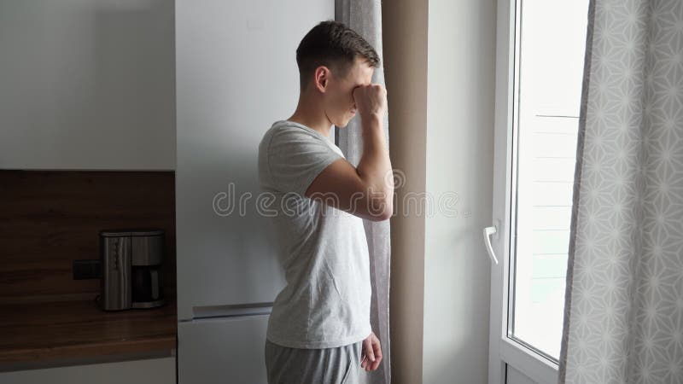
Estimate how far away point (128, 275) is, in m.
1.605
